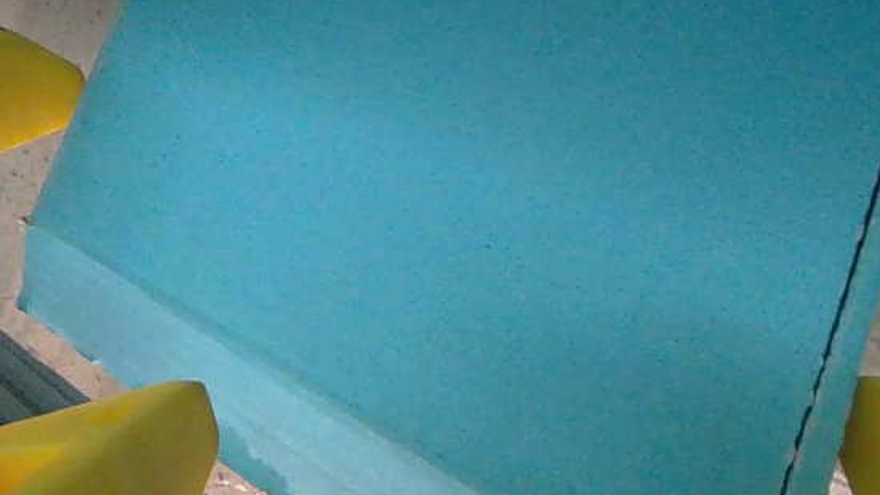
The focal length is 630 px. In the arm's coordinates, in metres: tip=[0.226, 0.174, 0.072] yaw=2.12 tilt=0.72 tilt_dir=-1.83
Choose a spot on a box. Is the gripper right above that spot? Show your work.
Box: pixel (512, 141)
Going straight down, the gripper lands at: (532, 407)
Gap right in the image ≈ -0.009 m
Gap up in the image ≈ 0.042 m
Image right, in the arm's axes = (cos(yaw), sin(yaw)) = (cos(2.12), sin(2.12)) = (-0.522, 0.853)
Image up, in the arm's axes = (-sin(yaw), cos(yaw)) = (-0.853, -0.522)
Move = gap right * image right + gap up * image up = -0.009 * (-0.522, 0.853) + 0.042 * (-0.853, -0.522) = (-0.031, -0.030) m
Target = tip + move = (0.226, 0.174) + (-0.031, -0.030) = (0.195, 0.144) m
Length of the move = sqrt((-0.031)^2 + (-0.030)^2) = 0.043 m
Lined up (within 0.02 m)? 0.043 >= 0.02, so no
